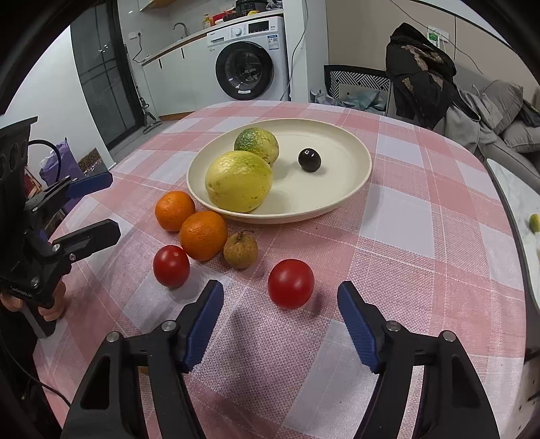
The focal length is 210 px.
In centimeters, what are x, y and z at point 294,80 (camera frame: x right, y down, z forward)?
(10.0, -98.9, 107.4)

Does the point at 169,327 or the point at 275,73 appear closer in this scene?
the point at 169,327

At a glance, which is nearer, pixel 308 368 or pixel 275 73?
pixel 308 368

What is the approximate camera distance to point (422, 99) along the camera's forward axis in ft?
1.818

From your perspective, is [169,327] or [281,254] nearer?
[169,327]

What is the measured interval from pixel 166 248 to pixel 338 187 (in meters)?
0.161

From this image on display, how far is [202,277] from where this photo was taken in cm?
15.2

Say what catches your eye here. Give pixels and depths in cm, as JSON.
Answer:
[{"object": "green-and-yellow bumpy citrus", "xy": [257, 144], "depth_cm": 20.0}, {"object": "wide cream-coloured plate", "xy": [341, 189], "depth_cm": 18.7}, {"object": "white washing machine", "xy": [250, 61], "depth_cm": 103.9}, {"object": "large yellow pear-shaped fruit", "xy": [239, 181], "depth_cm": 15.0}, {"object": "dark round plum", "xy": [309, 159], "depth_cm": 19.7}, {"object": "pink-and-white checked tablecloth", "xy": [398, 230], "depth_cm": 15.8}]

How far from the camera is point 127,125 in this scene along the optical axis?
1.611 meters

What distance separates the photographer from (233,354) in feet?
0.371

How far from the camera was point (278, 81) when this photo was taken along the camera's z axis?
1103 millimetres

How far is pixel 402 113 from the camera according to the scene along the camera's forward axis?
683 millimetres

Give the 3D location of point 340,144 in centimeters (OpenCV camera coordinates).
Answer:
(7.4, -10.9, 22.9)

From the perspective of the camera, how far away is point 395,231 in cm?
15.8

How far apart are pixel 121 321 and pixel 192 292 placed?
82 millimetres

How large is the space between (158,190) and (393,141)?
34.5 centimetres

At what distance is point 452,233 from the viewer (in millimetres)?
146

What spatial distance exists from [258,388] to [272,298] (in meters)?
0.059
